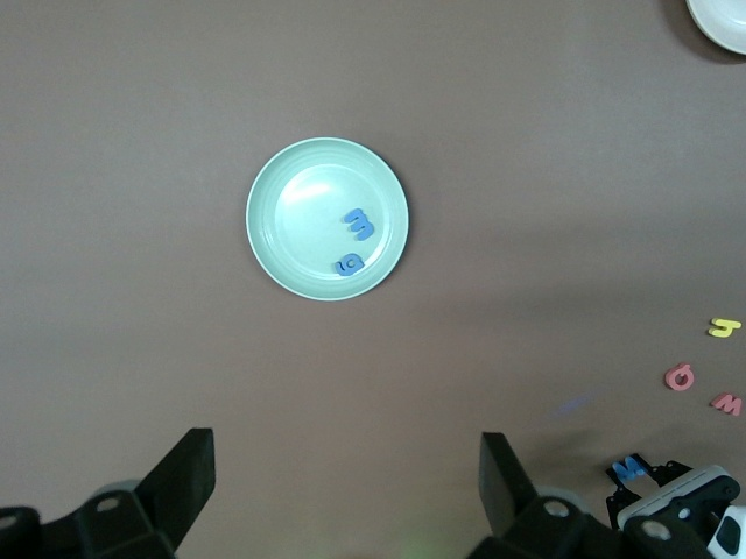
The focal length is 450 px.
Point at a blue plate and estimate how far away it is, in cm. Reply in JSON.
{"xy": [328, 216], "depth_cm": 57.2}
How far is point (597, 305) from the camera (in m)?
0.594
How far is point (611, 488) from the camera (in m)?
0.648
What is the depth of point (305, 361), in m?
0.617
